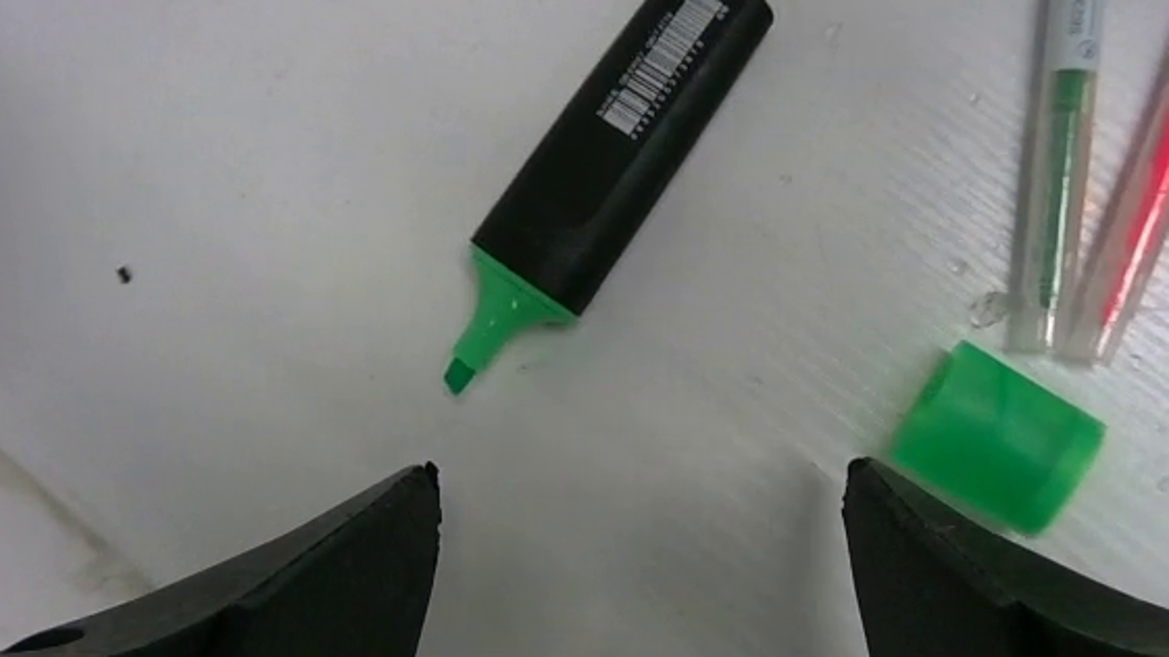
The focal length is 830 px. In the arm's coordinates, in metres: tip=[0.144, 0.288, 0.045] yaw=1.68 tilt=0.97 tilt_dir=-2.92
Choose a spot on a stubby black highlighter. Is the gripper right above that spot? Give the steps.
Stubby black highlighter: pixel (553, 236)
Going straight down, the gripper lands at: (662, 475)
Gap right in the picture ≈ -0.020 m
Gap up in the picture ≈ 0.047 m
Picture right, in the arm's axes = (cos(yaw), sin(yaw)) = (cos(1.68), sin(1.68)) = (-0.109, 0.994)
Picture up, in the arm's axes = (-sin(yaw), cos(yaw)) = (-0.994, -0.109)
Move = gap right · picture right + gap up · picture up = -0.020 · (-0.109, 0.994) + 0.047 · (-0.994, -0.109) = (-0.045, -0.025) m
Goal = tip + move = (0.144, 0.288) + (-0.045, -0.025) = (0.099, 0.263) m
Length of the move = √((-0.045)² + (-0.025)²) = 0.051 m
Lined up (within 0.02 m)? 0.051 ≥ 0.02, so no
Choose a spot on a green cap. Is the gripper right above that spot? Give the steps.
Green cap: pixel (988, 439)
Going straight down, the gripper lands at: (662, 475)
Gap right in the picture ≈ 0.062 m
Gap up in the picture ≈ 0.006 m
Picture right, in the arm's axes = (cos(yaw), sin(yaw)) = (cos(1.68), sin(1.68)) = (-0.109, 0.994)
Picture up, in the arm's axes = (-sin(yaw), cos(yaw)) = (-0.994, -0.109)
Move = gap right · picture right + gap up · picture up = 0.062 · (-0.109, 0.994) + 0.006 · (-0.994, -0.109) = (-0.013, 0.061) m
Goal = tip + move = (0.144, 0.288) + (-0.013, 0.061) = (0.131, 0.349) m
Length of the move = √((-0.013)² + 0.061²) = 0.062 m
Lined up (within 0.02 m)? 0.062 ≥ 0.02, so no
